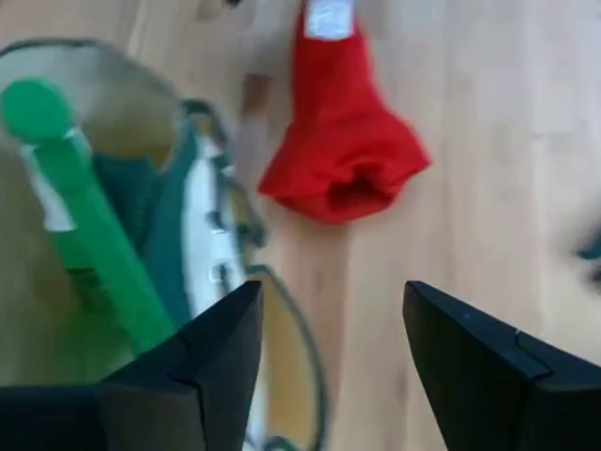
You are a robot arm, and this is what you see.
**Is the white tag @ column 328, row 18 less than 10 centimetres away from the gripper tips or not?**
no

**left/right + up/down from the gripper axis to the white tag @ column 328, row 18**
right: 0.5 centimetres and up: 8.8 centimetres

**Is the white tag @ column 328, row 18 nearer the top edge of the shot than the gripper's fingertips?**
yes

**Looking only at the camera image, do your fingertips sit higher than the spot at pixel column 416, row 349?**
yes

